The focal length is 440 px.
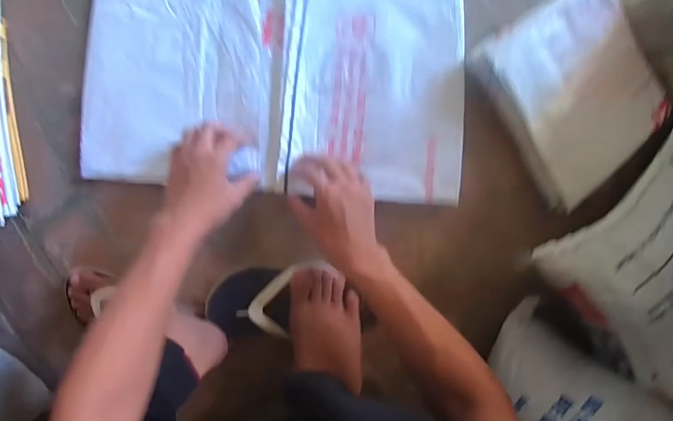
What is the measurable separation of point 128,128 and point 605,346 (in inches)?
29.09

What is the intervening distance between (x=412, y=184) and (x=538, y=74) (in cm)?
25.6

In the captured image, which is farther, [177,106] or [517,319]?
[517,319]

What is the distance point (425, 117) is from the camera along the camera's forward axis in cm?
59.9

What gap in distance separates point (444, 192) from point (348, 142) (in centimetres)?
15.4

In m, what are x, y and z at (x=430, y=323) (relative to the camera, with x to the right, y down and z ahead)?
(0.101, 0.120, 0.443)

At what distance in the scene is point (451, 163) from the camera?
60.8 centimetres

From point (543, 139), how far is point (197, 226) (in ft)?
1.600

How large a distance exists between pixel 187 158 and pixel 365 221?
229 mm

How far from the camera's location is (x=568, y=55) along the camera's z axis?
58.2 cm

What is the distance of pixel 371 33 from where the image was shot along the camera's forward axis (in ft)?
1.884

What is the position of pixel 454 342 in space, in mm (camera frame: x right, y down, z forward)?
(124, 136, 425)

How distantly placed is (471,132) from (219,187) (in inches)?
14.91

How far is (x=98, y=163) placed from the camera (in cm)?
52.9

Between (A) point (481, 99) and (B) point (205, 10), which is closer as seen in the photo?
(B) point (205, 10)

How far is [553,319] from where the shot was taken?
1.980 ft

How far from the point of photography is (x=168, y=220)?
0.438m

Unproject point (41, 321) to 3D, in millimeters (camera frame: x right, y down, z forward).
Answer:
(-451, 181, 545)

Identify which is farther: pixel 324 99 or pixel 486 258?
pixel 486 258

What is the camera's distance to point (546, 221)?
2.066 feet

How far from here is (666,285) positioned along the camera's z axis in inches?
17.08
